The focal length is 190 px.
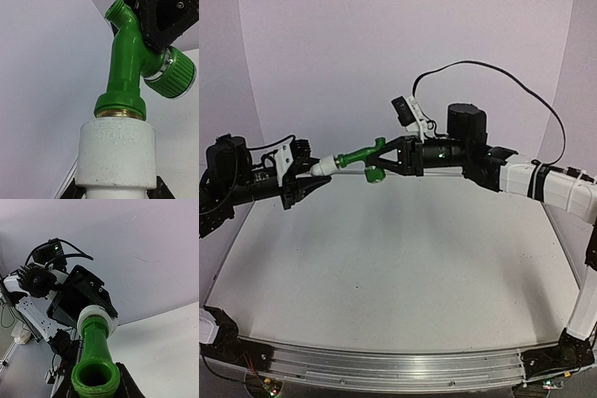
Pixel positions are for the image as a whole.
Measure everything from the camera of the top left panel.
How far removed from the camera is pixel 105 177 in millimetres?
67

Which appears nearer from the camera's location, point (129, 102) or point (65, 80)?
point (129, 102)

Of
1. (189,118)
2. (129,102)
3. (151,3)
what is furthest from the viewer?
(189,118)

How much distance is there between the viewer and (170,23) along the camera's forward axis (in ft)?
0.462

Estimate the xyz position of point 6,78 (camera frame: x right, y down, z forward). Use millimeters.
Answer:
(-297, -63, 543)

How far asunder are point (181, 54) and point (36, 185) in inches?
24.78

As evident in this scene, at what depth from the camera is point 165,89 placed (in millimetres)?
128

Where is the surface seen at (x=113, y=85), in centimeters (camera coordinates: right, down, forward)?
(0.7, -0.7, 9.5)

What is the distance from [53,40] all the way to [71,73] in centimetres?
14.5

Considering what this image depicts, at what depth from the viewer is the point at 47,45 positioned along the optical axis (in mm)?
651

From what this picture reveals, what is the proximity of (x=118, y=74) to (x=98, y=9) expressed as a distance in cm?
86.1

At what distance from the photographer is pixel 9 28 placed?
545 millimetres

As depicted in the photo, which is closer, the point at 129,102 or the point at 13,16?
the point at 129,102

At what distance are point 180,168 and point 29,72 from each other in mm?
543

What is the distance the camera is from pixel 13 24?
0.556 m

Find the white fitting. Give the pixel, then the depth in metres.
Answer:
(116, 152), 0.070 metres

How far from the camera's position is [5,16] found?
0.532 m

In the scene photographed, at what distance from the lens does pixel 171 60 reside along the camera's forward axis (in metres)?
0.118
